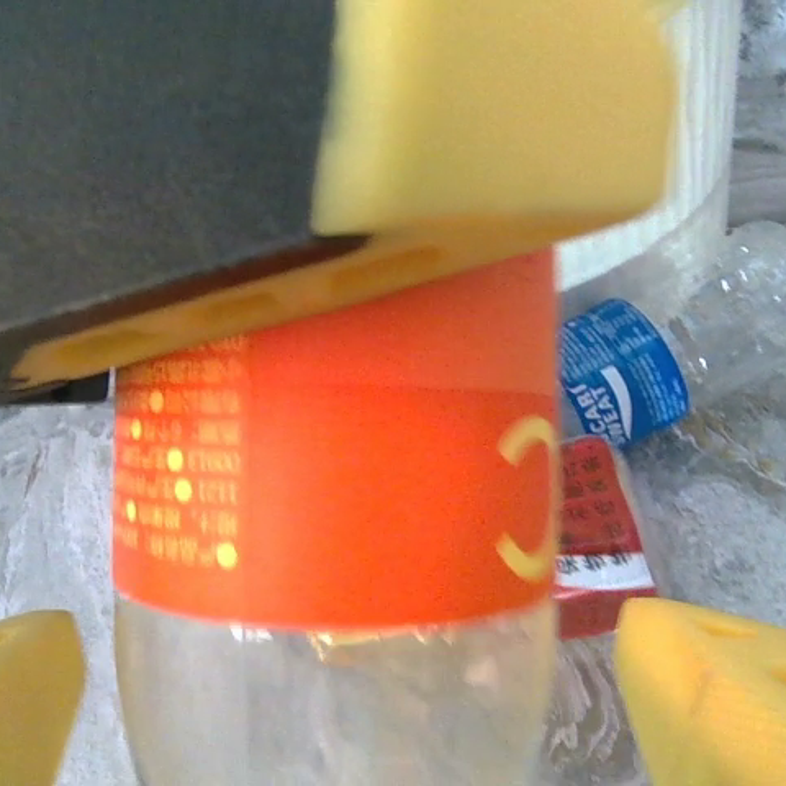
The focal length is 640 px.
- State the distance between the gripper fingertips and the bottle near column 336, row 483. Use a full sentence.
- The Euclidean distance from the gripper fingertips to the bottle near column 336, row 483 is 3.8 centimetres.
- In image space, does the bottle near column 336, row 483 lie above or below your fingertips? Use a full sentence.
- The bottle near column 336, row 483 appears above the fingertips in the frame.
